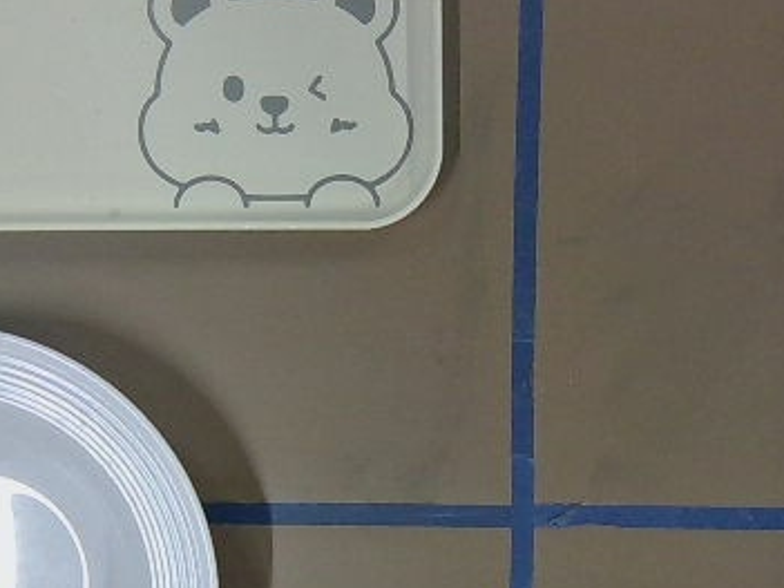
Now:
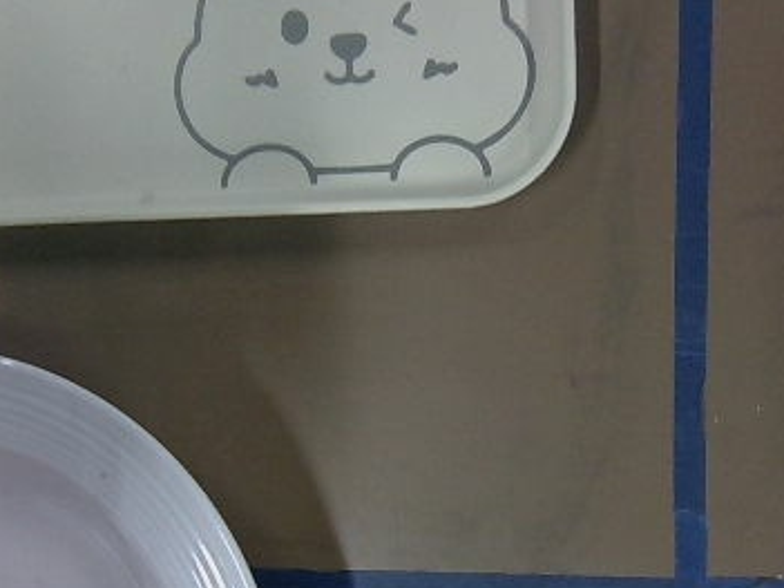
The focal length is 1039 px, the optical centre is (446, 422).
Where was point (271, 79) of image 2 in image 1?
[214, 126]
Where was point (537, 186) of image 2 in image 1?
[413, 215]
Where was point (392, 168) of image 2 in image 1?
[306, 198]
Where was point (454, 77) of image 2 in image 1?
[354, 132]
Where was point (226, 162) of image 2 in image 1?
[178, 188]
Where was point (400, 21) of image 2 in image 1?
[314, 89]
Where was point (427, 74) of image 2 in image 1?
[334, 129]
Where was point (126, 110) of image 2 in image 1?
[98, 145]
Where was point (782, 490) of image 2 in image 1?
[588, 440]
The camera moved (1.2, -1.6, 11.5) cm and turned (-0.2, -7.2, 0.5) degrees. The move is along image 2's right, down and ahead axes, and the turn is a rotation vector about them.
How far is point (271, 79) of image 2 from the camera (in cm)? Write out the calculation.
In image 1: (214, 126)
Lens distortion: small
Without the rotation = (214, 126) rotated by (0.2, 7.2, -0.5) degrees = (345, 129)
Parallax in x = 345 - 271 = 74 px
Pixels from centre = 345 - 446 = -101 px
Depth = (focal length * move right - pixels from centre * move ahead) / parallax = (1039 * 1.2 - (-101) * 11.5) / 74 = (1246.8 - (-1161.5)) / 74 = 2408.3 / 74 = 32.5 cm
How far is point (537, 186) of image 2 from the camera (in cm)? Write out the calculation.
In image 1: (413, 215)
Lens distortion: small
Without the rotation = (413, 215) rotated by (0.2, 7.2, -0.5) degrees = (542, 210)
Parallax in y = 210 - 186 = 24 px
Pixels from centre = 210 - 422 = -212 px
Depth = (focal length * move down - pixels from centre * move ahead) / parallax = (1039 * (-1.6) - (-212) * 11.5) / 24 = (-1662.4 - (-2438)) / 24 = 775.6 / 24 = 32.3 cm
